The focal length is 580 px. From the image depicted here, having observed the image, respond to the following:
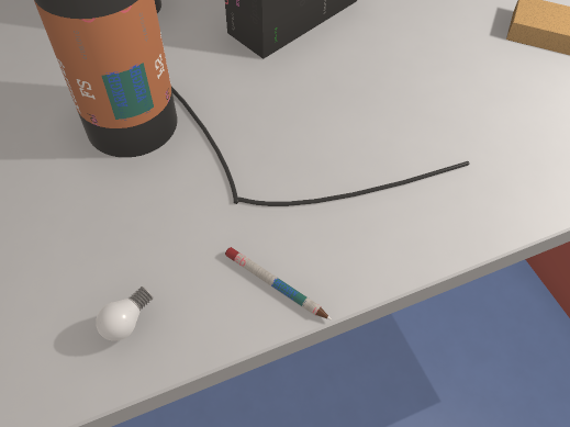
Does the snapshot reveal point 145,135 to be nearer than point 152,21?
No

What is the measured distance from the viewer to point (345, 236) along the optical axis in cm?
49.7

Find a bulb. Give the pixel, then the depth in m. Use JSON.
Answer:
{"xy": [122, 315], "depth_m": 0.424}

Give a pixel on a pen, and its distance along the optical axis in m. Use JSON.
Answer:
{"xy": [276, 283], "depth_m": 0.461}

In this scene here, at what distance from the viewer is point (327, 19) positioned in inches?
26.09

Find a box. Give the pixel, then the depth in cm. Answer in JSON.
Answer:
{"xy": [557, 27], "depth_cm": 62.2}

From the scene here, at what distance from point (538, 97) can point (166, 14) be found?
420 mm

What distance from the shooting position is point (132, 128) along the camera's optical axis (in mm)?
514

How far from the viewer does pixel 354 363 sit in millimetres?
1347

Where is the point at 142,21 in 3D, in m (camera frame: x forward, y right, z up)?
(0.443, -0.110, 0.148)

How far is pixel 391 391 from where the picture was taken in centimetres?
131.3

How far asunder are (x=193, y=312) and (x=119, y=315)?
5.9 centimetres

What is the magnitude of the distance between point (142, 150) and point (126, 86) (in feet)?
0.26

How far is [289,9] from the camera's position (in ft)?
1.97

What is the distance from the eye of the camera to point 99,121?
0.51m

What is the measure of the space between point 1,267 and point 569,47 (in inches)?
23.89

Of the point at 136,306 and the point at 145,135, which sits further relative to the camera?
the point at 145,135

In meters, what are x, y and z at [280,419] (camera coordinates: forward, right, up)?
(1.274, -0.010, -0.451)

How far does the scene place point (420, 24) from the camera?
661 millimetres
